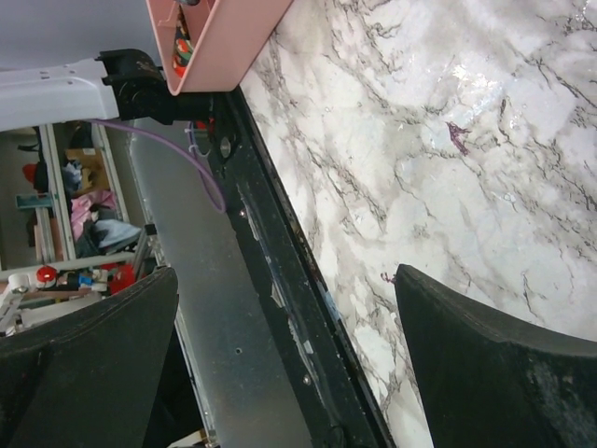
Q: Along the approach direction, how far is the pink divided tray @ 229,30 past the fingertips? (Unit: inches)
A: Roughly 12.7 inches.
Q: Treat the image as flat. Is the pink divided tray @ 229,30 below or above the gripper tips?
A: The pink divided tray @ 229,30 appears above the gripper tips in the image.
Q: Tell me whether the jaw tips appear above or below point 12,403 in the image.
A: The jaw tips appear above point 12,403 in the image.
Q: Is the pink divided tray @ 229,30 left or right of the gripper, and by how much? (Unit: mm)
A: Estimate: 67 millimetres left.
